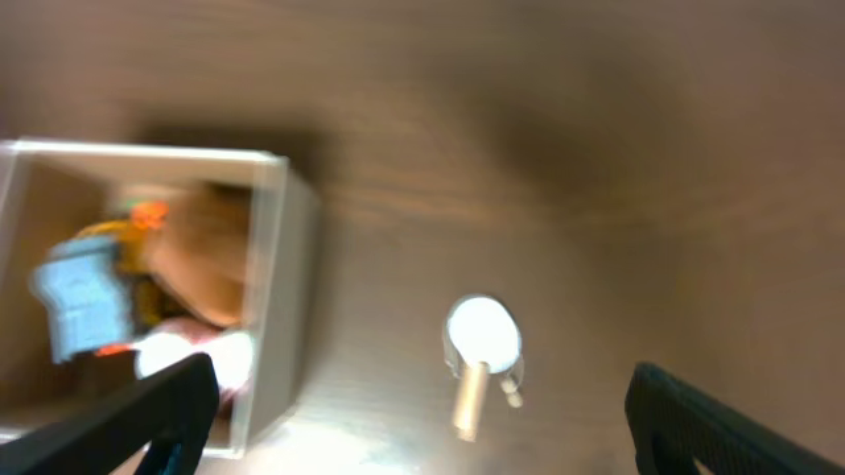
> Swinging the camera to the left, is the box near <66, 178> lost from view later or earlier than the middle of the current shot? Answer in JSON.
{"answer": "later"}
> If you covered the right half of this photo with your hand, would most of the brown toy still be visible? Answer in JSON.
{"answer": "yes"}
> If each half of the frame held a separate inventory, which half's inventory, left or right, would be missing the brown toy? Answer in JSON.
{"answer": "right"}
